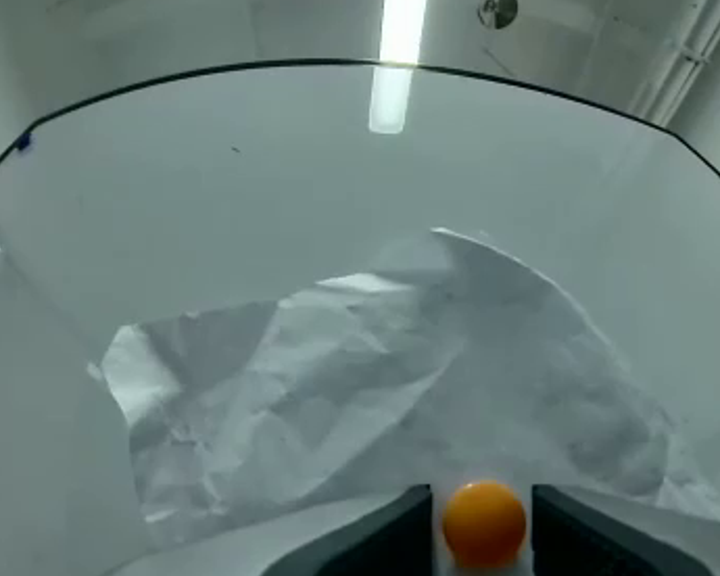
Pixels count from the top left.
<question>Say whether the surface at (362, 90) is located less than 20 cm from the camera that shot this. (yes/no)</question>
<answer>No</answer>
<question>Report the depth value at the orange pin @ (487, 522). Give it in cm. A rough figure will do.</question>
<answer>It's 9 cm away.</answer>
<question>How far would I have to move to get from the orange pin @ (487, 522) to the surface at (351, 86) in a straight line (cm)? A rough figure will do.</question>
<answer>They're about 42 cm apart.</answer>
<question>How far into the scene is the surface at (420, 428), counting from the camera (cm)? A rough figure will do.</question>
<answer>Maybe 11 cm.</answer>
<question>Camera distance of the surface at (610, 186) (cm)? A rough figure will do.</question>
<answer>Looks like 24 cm.</answer>
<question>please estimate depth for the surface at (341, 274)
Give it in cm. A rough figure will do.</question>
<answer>Somewhere near 17 cm.</answer>
